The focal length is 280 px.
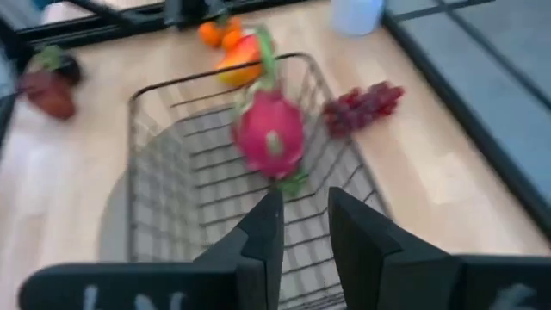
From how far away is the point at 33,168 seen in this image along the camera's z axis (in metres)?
0.43

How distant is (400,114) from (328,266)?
26.8cm

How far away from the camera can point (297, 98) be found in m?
0.48

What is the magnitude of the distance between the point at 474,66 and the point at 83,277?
6.747ft

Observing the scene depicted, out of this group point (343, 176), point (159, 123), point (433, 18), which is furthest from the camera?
point (433, 18)

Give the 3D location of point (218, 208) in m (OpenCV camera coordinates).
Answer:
(-0.076, 0.073, 0.383)

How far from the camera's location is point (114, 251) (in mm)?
354

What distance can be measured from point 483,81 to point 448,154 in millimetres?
1534

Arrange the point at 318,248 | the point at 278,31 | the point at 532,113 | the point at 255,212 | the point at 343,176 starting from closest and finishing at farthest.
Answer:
the point at 255,212 < the point at 318,248 < the point at 343,176 < the point at 278,31 < the point at 532,113

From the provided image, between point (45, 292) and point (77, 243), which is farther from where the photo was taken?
point (77, 243)

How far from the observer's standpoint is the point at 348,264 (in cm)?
8.0

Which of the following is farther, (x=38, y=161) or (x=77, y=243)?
(x=38, y=161)

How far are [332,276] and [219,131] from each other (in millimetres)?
269

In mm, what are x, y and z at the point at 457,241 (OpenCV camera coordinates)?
(227, 106, 338)

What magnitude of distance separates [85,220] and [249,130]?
264 mm

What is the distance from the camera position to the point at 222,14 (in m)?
0.56

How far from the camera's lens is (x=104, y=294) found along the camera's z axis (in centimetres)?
3.5

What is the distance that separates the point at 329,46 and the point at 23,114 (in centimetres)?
57.4

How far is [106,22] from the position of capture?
0.57m

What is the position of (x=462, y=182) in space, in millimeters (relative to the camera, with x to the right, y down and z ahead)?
(261, 36, 378)

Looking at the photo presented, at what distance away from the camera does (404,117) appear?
1.448 ft

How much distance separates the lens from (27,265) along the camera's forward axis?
1.154 feet

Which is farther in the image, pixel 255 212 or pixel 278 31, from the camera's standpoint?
pixel 278 31
